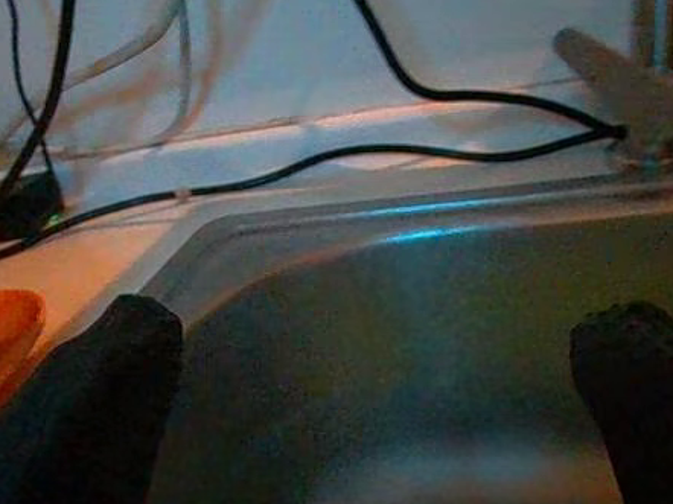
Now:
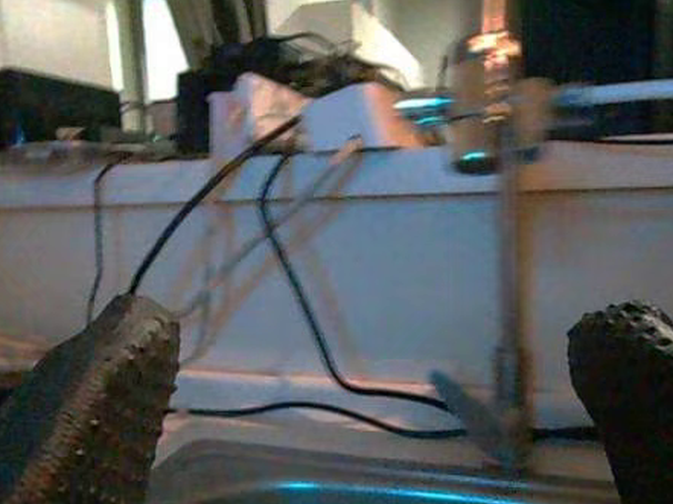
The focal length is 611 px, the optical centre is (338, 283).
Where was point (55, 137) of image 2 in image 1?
out of view
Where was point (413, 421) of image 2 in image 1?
[502, 140]
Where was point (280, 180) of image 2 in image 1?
out of view
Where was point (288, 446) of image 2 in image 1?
[339, 204]
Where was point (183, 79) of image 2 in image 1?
out of view
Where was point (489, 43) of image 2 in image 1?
out of view
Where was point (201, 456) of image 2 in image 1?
[227, 235]
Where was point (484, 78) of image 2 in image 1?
out of view
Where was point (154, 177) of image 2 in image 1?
out of view
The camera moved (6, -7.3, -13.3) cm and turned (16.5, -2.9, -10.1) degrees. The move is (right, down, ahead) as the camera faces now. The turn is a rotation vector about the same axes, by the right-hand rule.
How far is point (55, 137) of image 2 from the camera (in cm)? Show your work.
In image 1: out of view, so can't triangulate
Depth by eye ≈ 68.7 cm
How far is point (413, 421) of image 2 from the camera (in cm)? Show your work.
In image 1: (502, 140)
Lens distortion: small
Without the rotation = (502, 140) rotated by (-16.5, 2.9, 10.1) degrees = (539, 350)
Disparity in x = 539 − 413 = 126 px
Pixels from centre = 539 − 338 = 201 px
Depth = (focal length × move right − pixels from centre × move ahead) ÷ disparity = (611 × 6 − 201 × (-13.3)) ÷ 126 = (3666 − (-2673.3)) ÷ 126 = 6339.3 ÷ 126 = 50.3 cm
